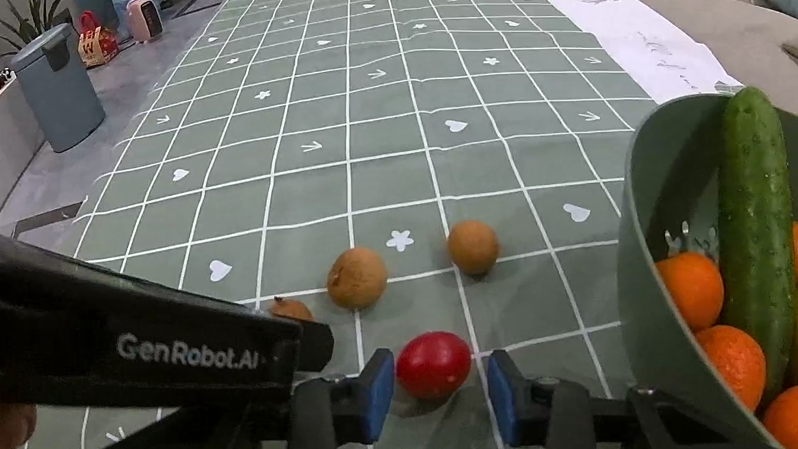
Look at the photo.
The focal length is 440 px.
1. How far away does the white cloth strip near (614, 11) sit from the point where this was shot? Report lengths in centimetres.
~46.6 cm
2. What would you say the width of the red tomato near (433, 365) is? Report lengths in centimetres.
~3.0 cm
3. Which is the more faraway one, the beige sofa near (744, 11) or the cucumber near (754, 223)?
The beige sofa
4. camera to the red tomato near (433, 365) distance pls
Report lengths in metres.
~0.158 m
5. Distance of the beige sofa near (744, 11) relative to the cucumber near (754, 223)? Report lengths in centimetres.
~66.7 cm
